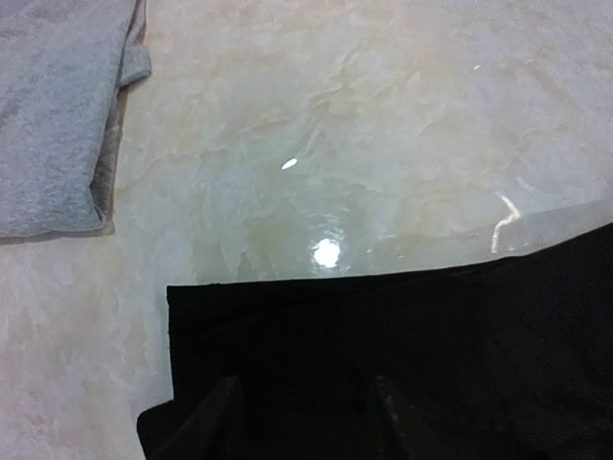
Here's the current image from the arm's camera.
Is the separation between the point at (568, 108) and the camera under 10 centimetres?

no

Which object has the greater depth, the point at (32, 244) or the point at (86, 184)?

the point at (32, 244)

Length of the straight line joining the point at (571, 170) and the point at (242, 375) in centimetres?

25.1 centimetres

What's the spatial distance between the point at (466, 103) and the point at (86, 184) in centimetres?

23.7 centimetres

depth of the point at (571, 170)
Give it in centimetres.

17.6 centimetres

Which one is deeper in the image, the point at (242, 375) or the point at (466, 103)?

the point at (466, 103)

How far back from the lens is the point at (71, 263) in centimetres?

17.3 centimetres

